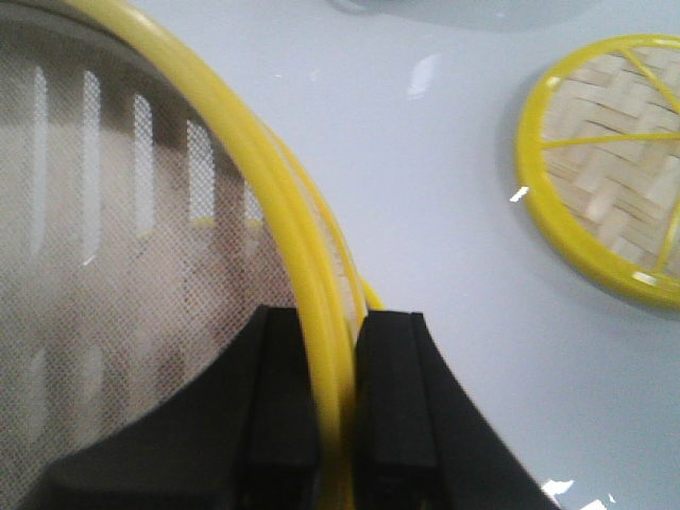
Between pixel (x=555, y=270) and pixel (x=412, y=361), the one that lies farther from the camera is pixel (x=555, y=270).
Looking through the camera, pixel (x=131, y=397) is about 14.4 centimetres away.
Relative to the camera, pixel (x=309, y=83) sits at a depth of 41.7 centimetres.
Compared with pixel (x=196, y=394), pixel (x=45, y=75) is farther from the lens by 6.4 centimetres.
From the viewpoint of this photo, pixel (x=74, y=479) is 6.0 centimetres away.
